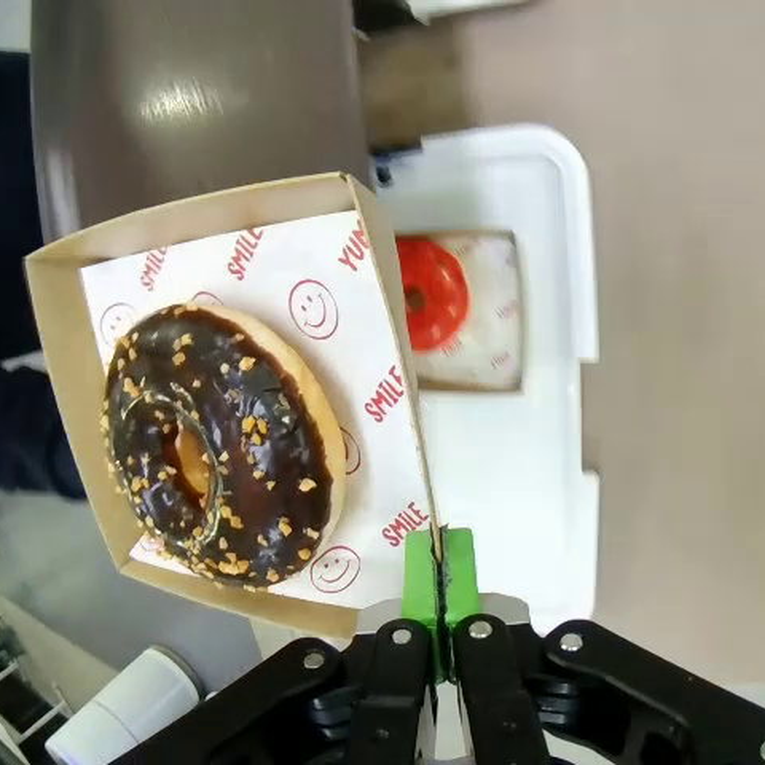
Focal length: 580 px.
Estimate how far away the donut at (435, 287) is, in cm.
46.8
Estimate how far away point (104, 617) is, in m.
2.863
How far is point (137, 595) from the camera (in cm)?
258.4
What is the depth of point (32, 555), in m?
3.062
